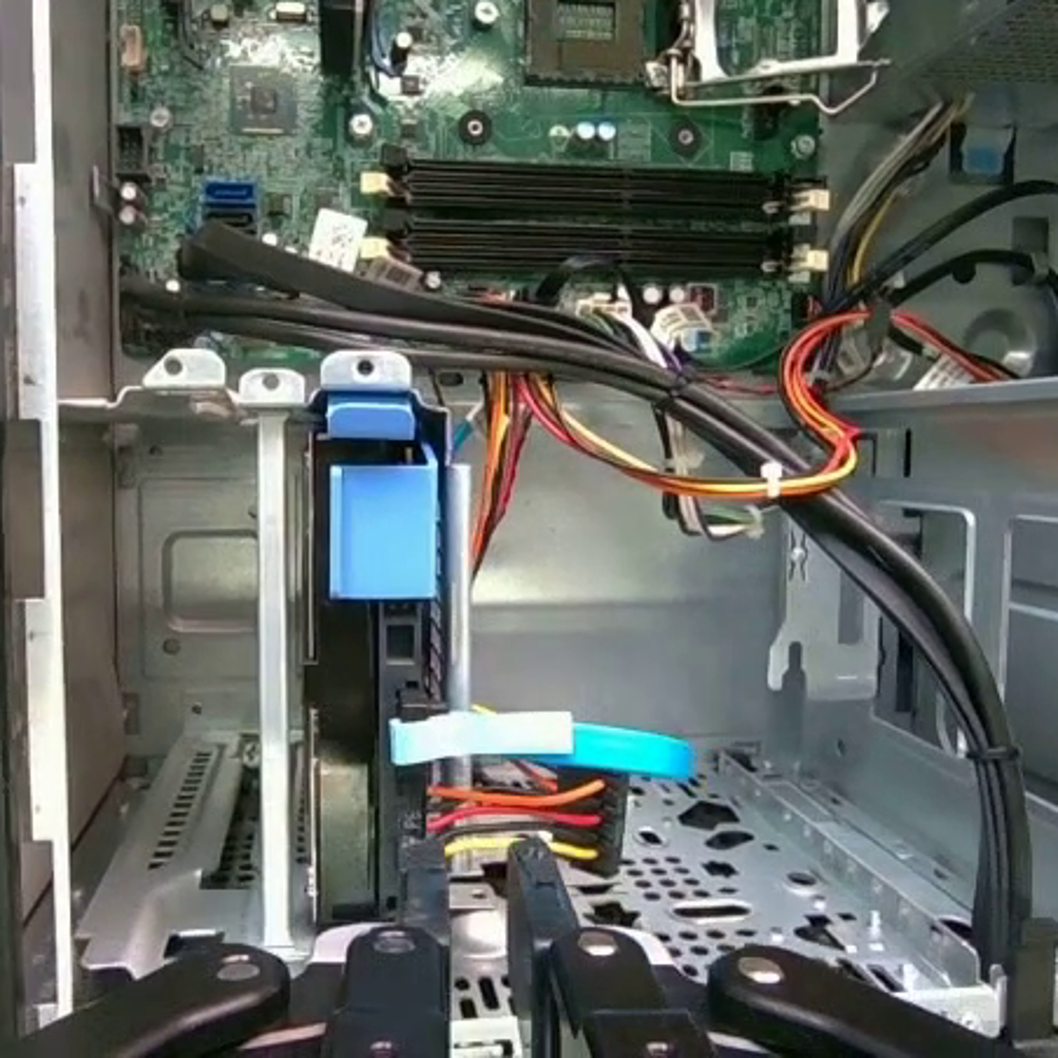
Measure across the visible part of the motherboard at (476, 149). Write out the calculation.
True size ~ 24.3 cm
Edges: (115, 149), (818, 149)
Size in the image = 818 - 115 = 703 px
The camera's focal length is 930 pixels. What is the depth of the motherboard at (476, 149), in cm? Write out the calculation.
Distance from the camera = focal length * true size / size in the image = 930 * 24.3 / 703 = 32.1 cm
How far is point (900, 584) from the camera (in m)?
0.241
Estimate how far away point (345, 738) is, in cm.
18.7
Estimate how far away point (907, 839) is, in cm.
28.5
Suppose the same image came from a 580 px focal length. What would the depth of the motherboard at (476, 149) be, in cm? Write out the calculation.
Distance from the camera = focal length * true size / size in the image = 580 * 24.3 / 703 = 20.0 cm
